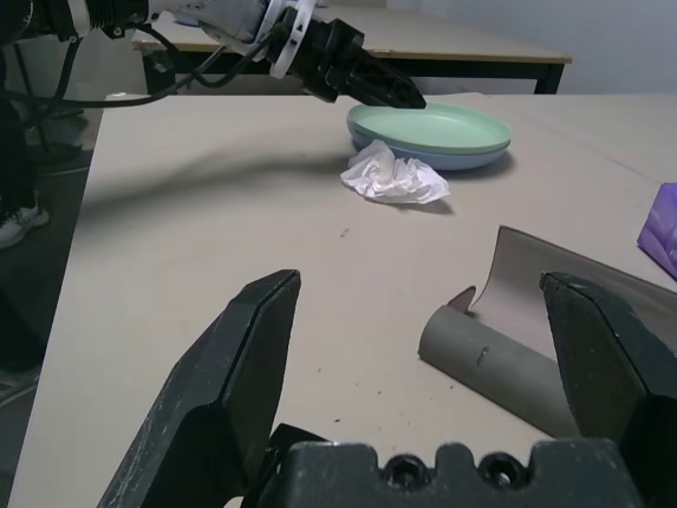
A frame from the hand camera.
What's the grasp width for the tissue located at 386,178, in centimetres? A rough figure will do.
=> Approximately 4 cm
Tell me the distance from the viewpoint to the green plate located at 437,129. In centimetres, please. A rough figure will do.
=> Approximately 57 cm
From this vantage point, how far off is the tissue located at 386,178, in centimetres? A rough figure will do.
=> Approximately 41 cm
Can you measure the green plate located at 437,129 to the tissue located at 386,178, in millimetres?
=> Approximately 190 mm
